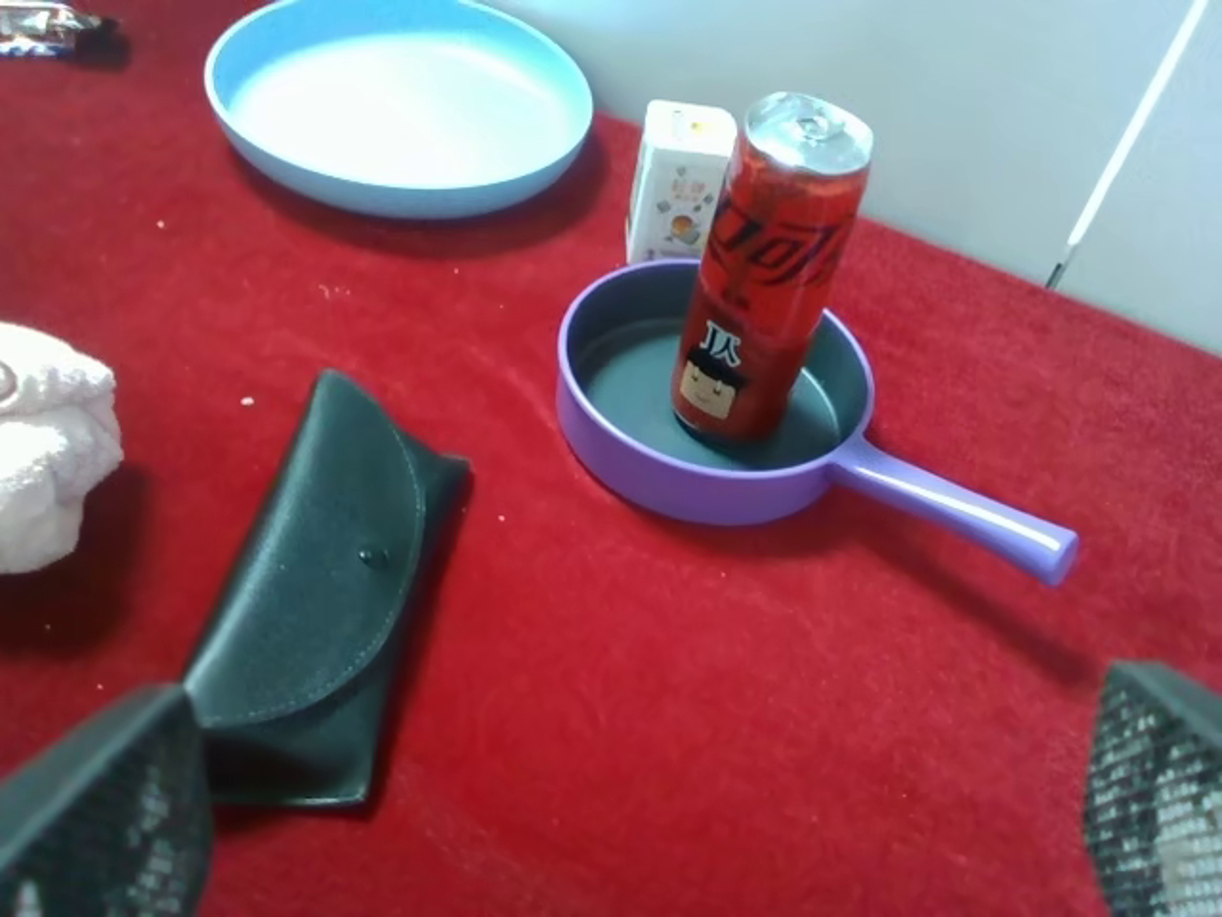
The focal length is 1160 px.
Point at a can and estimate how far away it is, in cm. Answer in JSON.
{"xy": [768, 270], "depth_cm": 45.2}
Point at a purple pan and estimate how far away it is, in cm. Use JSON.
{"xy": [716, 488], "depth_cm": 48.0}
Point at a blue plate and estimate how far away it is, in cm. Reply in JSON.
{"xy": [396, 107], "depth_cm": 68.3}
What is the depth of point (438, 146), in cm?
66.4
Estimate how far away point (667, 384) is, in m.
0.56
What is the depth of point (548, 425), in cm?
52.7
